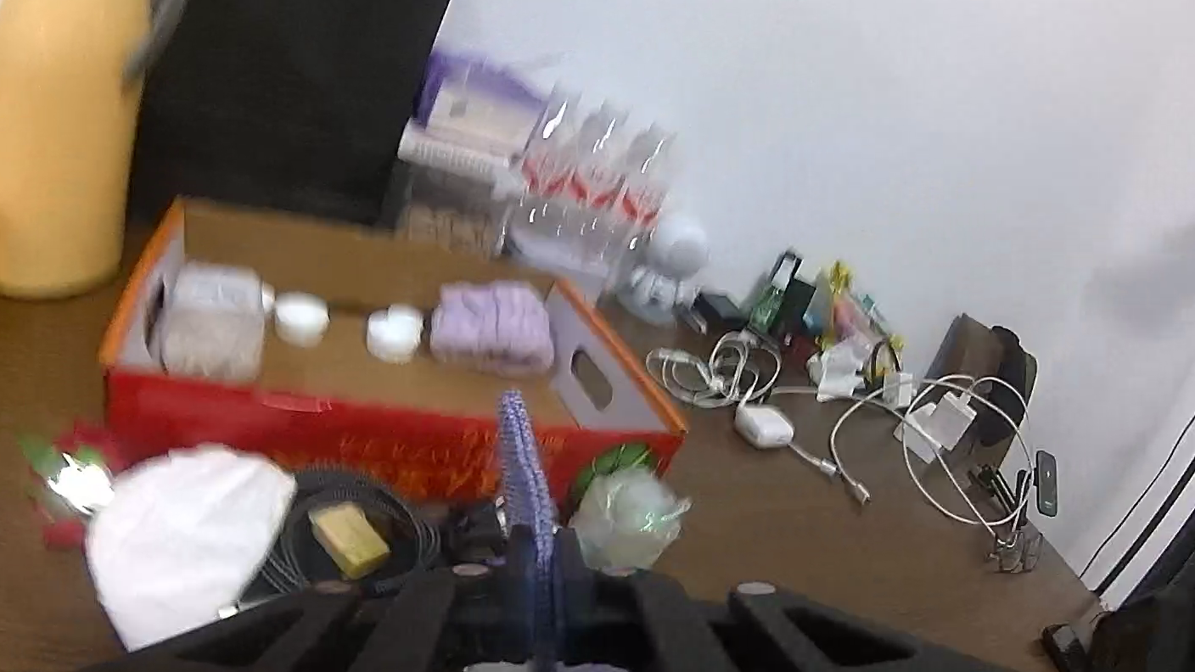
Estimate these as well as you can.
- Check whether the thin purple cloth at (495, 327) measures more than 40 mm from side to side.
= yes
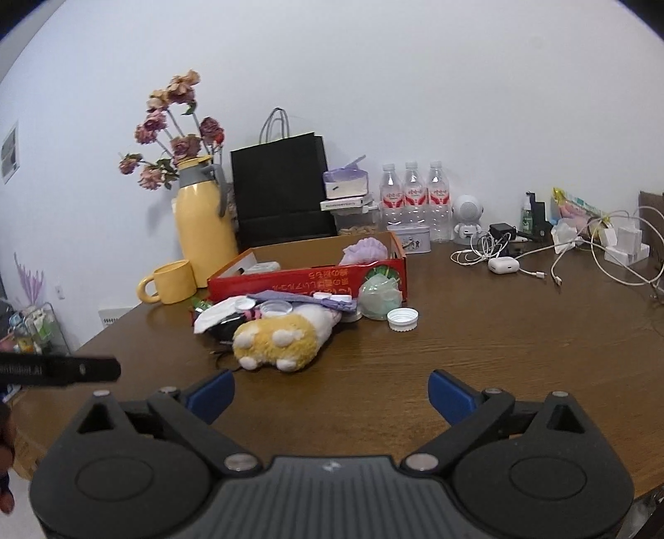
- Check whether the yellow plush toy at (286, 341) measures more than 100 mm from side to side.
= no
